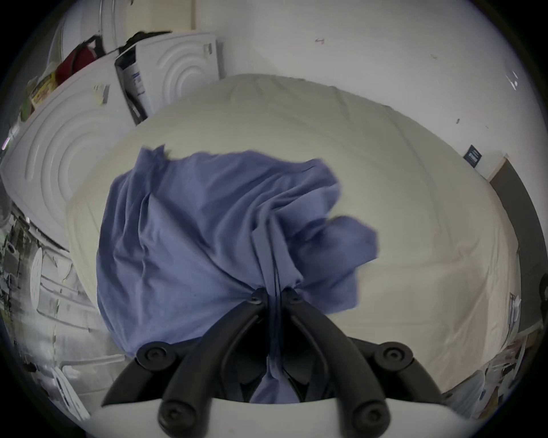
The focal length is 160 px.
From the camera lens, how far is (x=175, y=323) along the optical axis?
12.8 centimetres

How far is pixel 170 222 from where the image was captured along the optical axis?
17.0 centimetres

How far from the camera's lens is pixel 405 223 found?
0.204 m

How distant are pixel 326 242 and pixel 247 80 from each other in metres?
0.807

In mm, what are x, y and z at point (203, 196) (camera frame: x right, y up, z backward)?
(-91, 30, -194)

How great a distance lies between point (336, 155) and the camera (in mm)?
270

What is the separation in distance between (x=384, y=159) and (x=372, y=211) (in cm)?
16.5

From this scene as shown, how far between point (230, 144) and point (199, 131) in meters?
0.105

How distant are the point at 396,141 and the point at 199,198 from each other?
50.9cm

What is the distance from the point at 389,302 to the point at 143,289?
0.297 meters

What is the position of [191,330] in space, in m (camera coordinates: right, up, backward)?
(-0.084, -0.113, -0.127)

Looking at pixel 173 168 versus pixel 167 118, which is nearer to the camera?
pixel 173 168

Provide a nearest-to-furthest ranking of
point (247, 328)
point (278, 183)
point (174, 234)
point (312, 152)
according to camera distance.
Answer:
point (247, 328), point (174, 234), point (278, 183), point (312, 152)

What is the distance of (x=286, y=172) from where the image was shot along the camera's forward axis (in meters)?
0.224

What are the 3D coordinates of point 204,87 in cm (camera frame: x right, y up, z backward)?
(-31.3, 59.2, -52.6)

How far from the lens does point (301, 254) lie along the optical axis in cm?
16.8

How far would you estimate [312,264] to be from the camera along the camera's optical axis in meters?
0.162

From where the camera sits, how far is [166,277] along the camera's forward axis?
153mm

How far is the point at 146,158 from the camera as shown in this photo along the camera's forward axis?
0.226 m

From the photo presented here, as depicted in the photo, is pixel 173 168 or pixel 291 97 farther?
pixel 291 97

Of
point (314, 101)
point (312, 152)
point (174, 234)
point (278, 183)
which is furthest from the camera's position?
point (314, 101)

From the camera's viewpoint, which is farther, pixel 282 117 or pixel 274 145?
pixel 282 117

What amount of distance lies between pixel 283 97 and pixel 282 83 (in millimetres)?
248
